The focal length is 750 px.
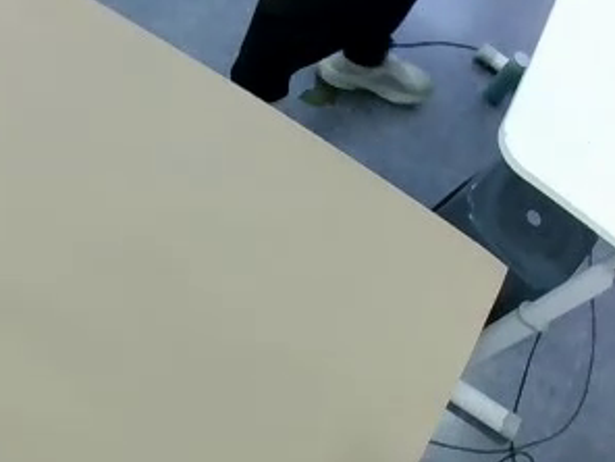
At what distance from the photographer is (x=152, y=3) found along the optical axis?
195.7 cm

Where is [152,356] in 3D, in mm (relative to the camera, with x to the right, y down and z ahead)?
(-142, 116, 678)

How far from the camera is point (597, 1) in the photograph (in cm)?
110.9

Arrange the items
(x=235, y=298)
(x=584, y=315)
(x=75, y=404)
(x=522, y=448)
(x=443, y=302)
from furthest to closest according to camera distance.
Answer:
1. (x=584, y=315)
2. (x=522, y=448)
3. (x=443, y=302)
4. (x=235, y=298)
5. (x=75, y=404)

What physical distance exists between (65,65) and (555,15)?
705 millimetres

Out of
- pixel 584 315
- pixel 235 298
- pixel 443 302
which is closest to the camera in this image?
pixel 235 298

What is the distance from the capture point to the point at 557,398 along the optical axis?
5.937 ft

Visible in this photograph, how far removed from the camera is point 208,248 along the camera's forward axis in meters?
0.739

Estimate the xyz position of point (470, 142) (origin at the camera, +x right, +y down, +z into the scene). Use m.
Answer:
(0.455, -0.246, 2.056)

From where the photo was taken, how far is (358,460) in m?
0.696

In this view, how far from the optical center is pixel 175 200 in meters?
0.750

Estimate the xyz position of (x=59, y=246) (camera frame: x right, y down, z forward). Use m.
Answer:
(-0.236, 0.013, 0.693)

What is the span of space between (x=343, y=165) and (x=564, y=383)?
49.80 inches

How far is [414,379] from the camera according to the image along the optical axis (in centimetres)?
74.8

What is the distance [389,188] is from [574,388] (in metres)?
1.248

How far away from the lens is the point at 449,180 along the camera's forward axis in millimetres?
1983

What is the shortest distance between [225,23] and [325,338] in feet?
4.721

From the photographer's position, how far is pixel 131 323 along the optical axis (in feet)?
2.244

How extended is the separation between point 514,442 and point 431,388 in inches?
43.51

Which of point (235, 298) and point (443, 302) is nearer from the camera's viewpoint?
point (235, 298)

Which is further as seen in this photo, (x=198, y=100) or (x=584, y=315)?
(x=584, y=315)

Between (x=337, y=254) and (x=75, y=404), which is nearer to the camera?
(x=75, y=404)

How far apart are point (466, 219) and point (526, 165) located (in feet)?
1.772
